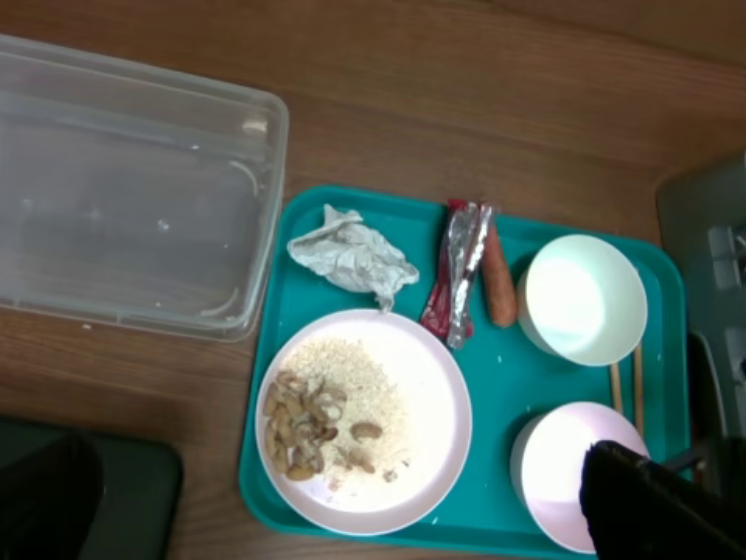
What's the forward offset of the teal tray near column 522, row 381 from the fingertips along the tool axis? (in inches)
12.4 inches
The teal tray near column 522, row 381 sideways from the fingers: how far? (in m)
right by 0.169 meters
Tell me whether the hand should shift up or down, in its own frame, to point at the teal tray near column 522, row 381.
down
